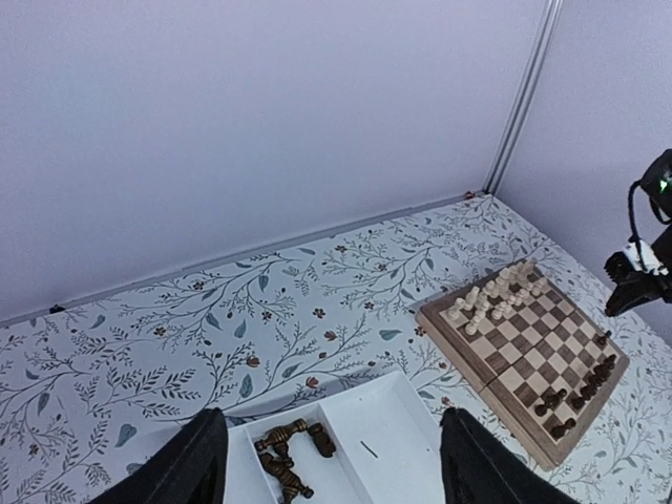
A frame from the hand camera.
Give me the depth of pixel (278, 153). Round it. Roughly 50 cm from the viewpoint.
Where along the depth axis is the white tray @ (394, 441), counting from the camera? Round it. 35 cm or so.
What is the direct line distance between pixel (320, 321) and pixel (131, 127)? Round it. Roughly 34 cm in a straight line.
